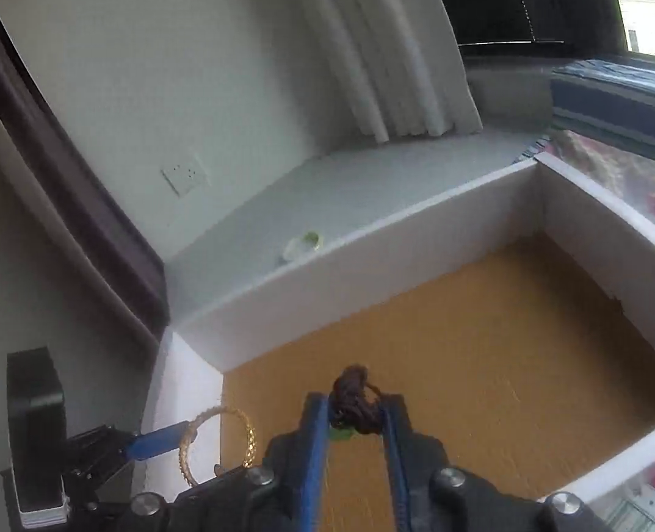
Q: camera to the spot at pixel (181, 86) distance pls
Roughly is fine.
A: It's roughly 77 centimeters from the lens.
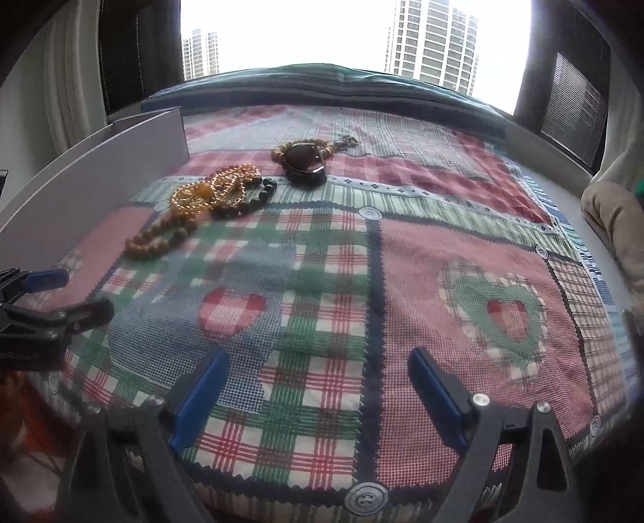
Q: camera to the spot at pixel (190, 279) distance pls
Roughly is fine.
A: It's roughly 18 centimeters from the lens.
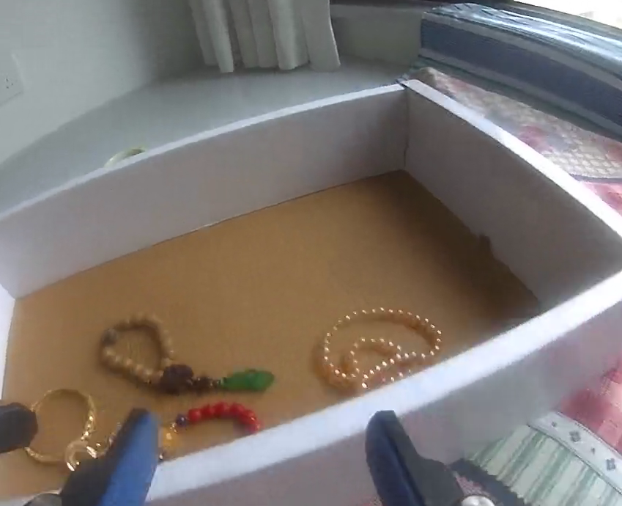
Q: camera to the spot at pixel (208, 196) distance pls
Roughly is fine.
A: It's roughly 42 centimeters from the lens.
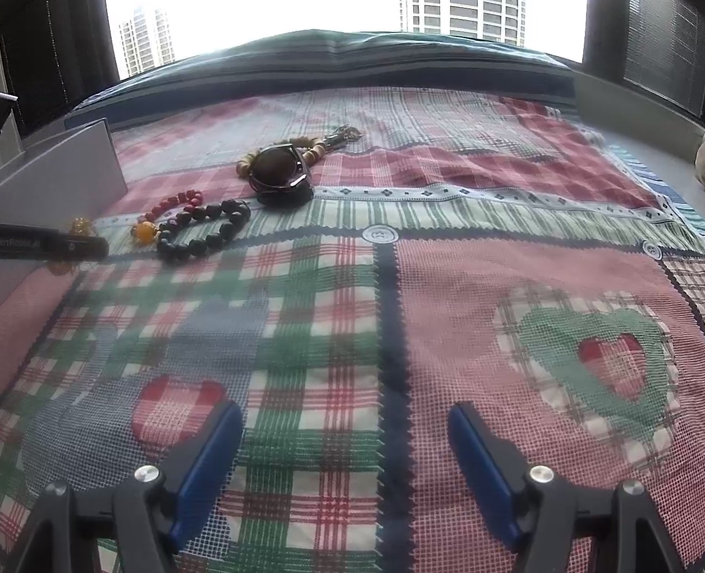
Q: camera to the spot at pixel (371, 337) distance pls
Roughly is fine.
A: It's roughly 16 centimeters from the lens.
